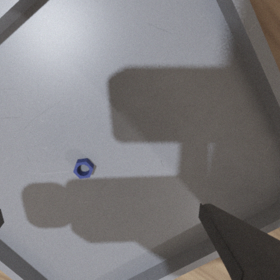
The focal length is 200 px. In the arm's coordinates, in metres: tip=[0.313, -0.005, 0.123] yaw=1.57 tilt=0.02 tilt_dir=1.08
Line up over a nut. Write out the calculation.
Nut: at (83, 173)
Where the gripper would land: (103, 174)
Gap right in the picture ≈ -0.011 m
Gap up in the picture ≈ 0.002 m
Picture right, in the arm's axes = (cos(yaw), sin(yaw)) = (cos(1.57), sin(1.57)) = (0.001, 1.000)
Picture up, in the arm's axes = (-sin(yaw), cos(yaw)) = (-1.000, 0.001)
Move = gap right * picture right + gap up * picture up = -0.011 * (0.001, 1.000) + 0.002 * (-1.000, 0.001) = (-0.002, -0.011) m
Goal = tip + move = (0.313, -0.005) + (-0.002, -0.011) = (0.311, -0.016) m
Distance to move = sqrt((-0.002)^2 + (-0.011)^2) = 0.011 m
Lined up before moving (within 0.02 m)? 0.011 < 0.02, so yes
